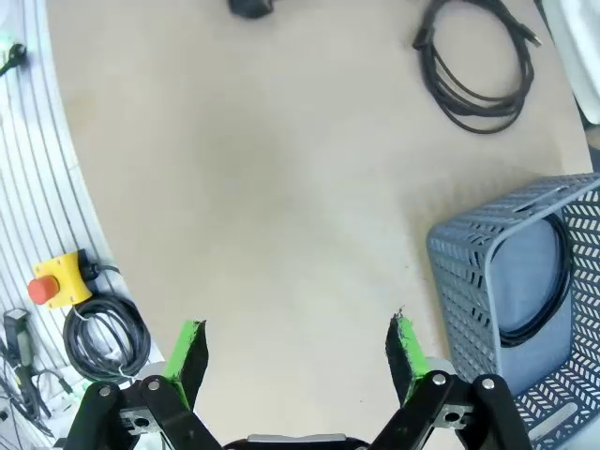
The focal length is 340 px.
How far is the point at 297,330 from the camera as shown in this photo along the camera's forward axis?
1.098 ft

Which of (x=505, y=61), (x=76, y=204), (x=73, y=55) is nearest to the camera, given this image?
(x=73, y=55)

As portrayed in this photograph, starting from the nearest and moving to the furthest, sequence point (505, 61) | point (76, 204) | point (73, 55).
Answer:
point (73, 55), point (505, 61), point (76, 204)

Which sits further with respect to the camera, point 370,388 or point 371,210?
point 370,388

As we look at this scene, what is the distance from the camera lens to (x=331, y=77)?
303 mm

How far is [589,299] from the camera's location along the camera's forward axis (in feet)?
1.04

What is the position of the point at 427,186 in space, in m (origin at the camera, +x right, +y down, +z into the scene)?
(0.130, -0.046, 0.323)

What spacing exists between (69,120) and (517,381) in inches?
25.07

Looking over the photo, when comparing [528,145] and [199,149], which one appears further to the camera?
[528,145]

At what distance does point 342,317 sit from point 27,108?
1.923 feet

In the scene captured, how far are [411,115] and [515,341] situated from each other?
29.3 centimetres

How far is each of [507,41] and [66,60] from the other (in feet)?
1.69

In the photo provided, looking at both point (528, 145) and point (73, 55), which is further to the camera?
point (528, 145)

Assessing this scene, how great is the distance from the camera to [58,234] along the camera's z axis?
44.3 centimetres

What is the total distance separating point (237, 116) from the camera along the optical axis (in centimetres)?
30.3

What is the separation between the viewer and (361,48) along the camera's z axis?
0.30 meters

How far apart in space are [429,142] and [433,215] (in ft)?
0.24

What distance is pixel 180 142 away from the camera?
30.2 cm

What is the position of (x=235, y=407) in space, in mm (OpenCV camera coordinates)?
(-72, 199, 344)

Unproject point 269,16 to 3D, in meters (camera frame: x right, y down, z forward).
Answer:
(-0.030, -0.216, 0.290)

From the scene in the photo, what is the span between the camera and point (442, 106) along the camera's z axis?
310 mm

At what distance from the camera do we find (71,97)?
28.6 centimetres

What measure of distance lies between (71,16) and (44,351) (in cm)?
54.5
